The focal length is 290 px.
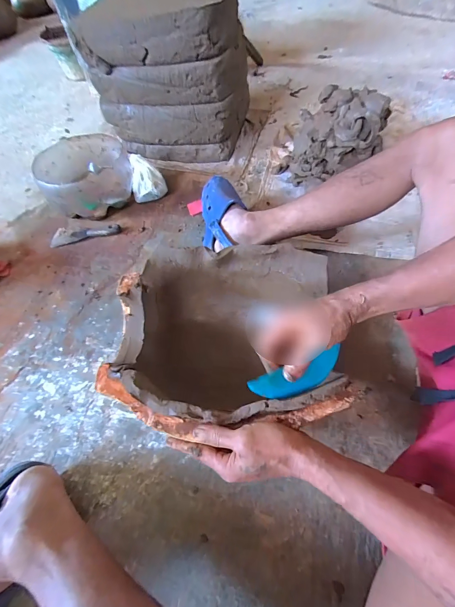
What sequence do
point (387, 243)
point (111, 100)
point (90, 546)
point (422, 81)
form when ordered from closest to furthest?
point (90, 546) < point (387, 243) < point (111, 100) < point (422, 81)

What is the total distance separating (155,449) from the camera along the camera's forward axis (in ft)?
1.593

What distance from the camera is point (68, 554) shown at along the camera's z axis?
1.078 feet

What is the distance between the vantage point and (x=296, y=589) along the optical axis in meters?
0.381

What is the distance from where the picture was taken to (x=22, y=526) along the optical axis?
0.345 metres

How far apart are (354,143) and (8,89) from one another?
5.495 ft

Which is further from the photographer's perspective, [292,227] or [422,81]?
[422,81]

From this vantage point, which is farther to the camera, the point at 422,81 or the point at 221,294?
the point at 422,81

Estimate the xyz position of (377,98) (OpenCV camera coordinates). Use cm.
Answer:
(32.4, -44.3, 63.5)

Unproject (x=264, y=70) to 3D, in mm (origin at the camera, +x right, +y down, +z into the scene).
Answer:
(155, -990, 1250)

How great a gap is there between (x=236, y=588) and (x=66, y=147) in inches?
40.24

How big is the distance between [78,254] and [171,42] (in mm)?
538

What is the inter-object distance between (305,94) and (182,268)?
1.007 m

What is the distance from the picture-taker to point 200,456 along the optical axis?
13.51 inches

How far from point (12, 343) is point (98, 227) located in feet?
1.154

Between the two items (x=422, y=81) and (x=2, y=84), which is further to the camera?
(x=2, y=84)

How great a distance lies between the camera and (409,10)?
1.425m

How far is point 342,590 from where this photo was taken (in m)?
0.377

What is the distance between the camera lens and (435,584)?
0.808 feet

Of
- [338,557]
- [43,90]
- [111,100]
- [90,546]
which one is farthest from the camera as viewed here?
[43,90]

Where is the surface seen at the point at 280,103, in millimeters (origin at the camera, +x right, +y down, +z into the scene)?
(192, -730, 1074)

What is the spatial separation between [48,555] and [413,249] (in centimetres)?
80.6

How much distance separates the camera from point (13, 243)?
773mm
